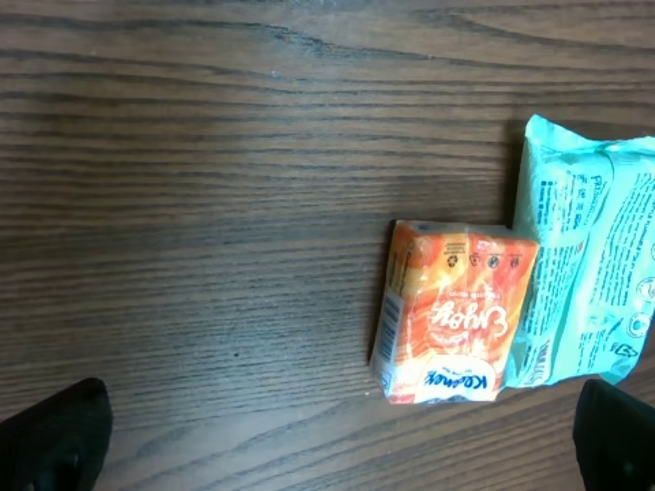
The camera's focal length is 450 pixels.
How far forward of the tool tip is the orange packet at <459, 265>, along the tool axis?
76 mm more.
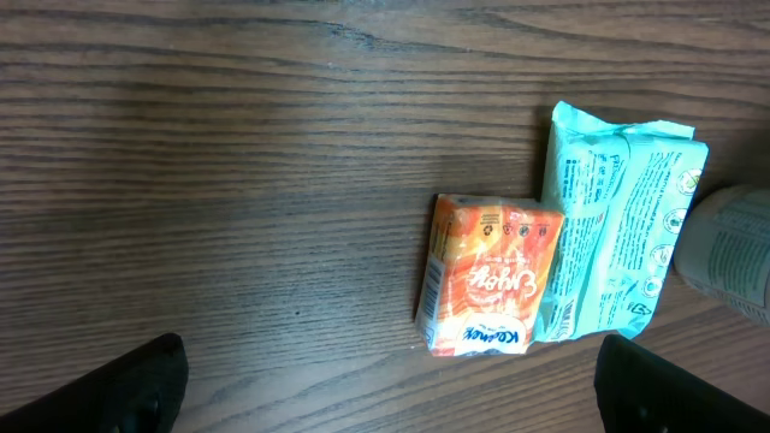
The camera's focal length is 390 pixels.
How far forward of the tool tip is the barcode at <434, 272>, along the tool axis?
79 mm more.
